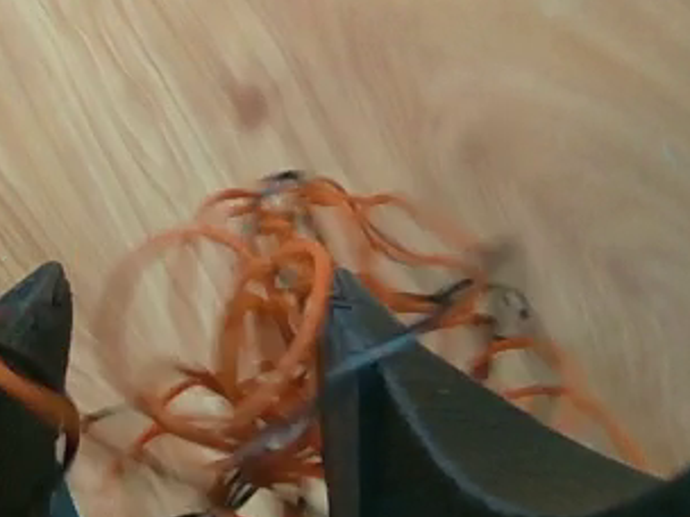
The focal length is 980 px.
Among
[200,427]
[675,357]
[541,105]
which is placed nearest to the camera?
[675,357]

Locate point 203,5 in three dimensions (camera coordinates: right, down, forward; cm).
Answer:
(-4.9, -8.8, 32.9)

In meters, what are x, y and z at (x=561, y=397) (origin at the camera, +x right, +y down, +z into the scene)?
(0.052, 0.034, 0.251)

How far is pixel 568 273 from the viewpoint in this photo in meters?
0.257

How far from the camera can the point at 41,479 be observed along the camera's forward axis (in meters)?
0.120

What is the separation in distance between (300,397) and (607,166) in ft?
0.334

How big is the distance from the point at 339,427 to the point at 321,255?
0.564ft

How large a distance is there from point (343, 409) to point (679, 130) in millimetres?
177

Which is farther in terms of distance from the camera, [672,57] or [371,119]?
[371,119]

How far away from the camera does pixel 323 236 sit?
0.945 feet

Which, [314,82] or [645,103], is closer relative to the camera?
[645,103]

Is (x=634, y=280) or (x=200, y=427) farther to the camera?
(x=200, y=427)

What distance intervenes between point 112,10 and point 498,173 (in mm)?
162

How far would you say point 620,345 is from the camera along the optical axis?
0.248 metres

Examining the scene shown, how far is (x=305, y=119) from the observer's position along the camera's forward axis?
301 millimetres

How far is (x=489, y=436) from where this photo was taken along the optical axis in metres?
0.086

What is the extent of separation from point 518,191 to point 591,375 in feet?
0.169

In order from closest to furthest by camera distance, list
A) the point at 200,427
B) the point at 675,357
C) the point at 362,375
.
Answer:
the point at 362,375 → the point at 675,357 → the point at 200,427

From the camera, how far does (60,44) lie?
354 millimetres

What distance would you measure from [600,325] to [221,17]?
161 millimetres

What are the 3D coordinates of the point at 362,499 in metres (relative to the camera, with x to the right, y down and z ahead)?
(0.001, 0.022, 0.094)

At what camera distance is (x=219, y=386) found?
0.290 m

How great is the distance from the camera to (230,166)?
308 mm
